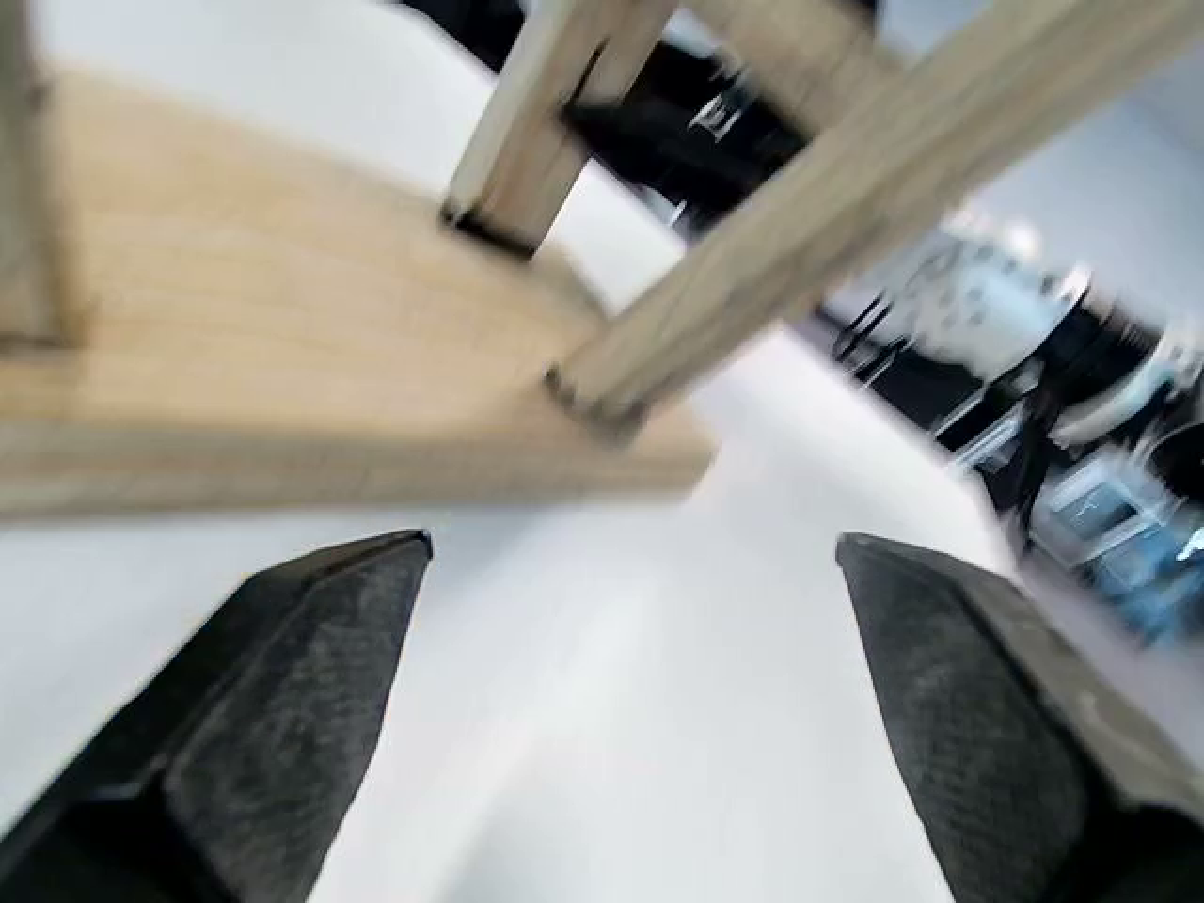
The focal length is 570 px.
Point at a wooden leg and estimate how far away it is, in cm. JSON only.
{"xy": [1029, 64], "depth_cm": 11.6}
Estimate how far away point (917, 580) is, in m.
0.07
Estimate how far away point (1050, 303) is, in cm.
27.8
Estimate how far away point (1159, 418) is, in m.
0.28
